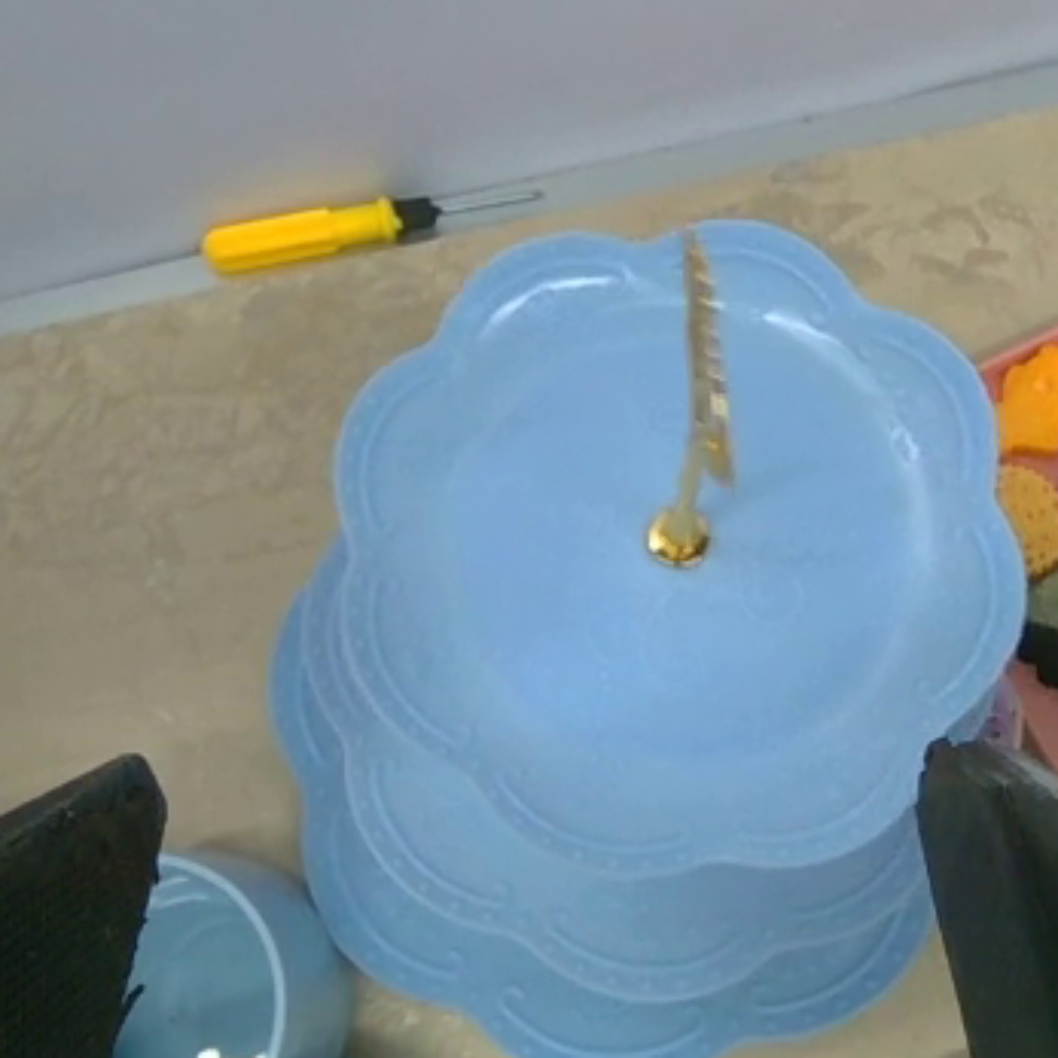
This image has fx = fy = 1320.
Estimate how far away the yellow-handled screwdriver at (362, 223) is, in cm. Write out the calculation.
True size ≈ 14.6 cm
Edges: (202, 254), (532, 192)
Size in the image = sqrt((532 - 202)^2 + (254 - 192)^2) = 336 px
Distance = focal length * true size / size in the image = 1320 * 14.6 / 336 = 57.4 cm
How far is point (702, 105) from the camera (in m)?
0.581
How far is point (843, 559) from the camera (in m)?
0.306
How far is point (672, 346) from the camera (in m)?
0.321
